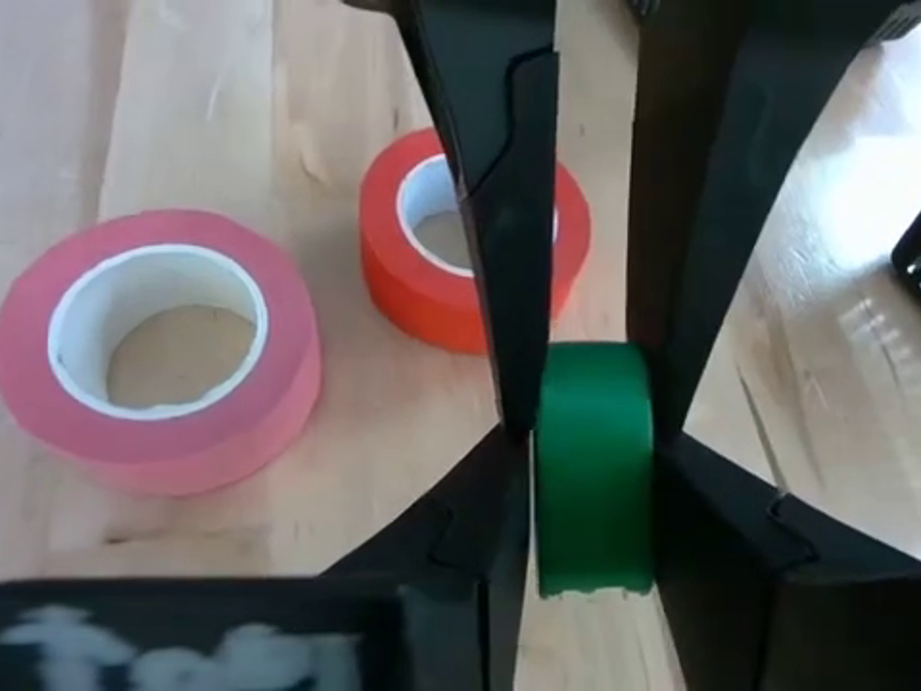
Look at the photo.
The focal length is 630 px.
If the image were mirrored left-to-right, which side would the red tape roll at <421, 290> be on relative to the pink tape roll at <152, 262>, left or right?
left

Suppose a robot drags the pink tape roll at <152, 262> a little to the left. Relative to the image, is that away from the centre or toward the centre?
away from the centre

